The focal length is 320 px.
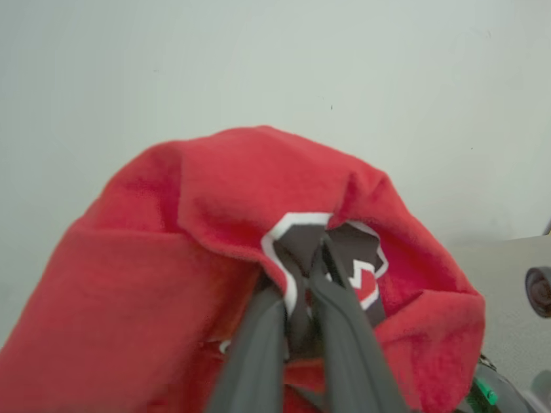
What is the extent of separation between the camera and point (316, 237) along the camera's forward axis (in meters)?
0.086

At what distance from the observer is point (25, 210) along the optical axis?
0.547 m

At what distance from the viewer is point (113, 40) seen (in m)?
0.504

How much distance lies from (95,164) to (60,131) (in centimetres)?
7.2

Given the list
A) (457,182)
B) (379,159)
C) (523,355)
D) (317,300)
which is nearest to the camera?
(317,300)

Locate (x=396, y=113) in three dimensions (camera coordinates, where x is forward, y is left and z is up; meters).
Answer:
(0.779, -0.300, 0.232)

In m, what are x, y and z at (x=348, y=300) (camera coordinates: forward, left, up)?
(0.076, -0.018, -0.023)

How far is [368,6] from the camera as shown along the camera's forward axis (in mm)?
641

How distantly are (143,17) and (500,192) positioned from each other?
1207mm

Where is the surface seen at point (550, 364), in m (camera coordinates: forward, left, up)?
(0.422, -0.402, -0.232)

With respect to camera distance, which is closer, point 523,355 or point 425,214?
point 523,355

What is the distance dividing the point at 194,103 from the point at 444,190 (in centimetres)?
78.9

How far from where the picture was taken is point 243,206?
0.275 feet

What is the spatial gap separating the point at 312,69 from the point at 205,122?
0.244 metres

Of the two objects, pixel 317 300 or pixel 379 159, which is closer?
pixel 317 300

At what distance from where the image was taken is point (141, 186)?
0.318 ft

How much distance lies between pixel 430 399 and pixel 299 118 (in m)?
0.632

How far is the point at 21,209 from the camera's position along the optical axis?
0.543m

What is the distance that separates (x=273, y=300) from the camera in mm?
78

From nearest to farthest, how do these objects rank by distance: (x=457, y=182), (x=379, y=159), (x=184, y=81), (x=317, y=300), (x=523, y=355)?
(x=317, y=300) < (x=523, y=355) < (x=184, y=81) < (x=379, y=159) < (x=457, y=182)

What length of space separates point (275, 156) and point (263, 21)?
1.901 ft

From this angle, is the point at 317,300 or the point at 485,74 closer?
the point at 317,300

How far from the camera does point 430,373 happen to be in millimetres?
109
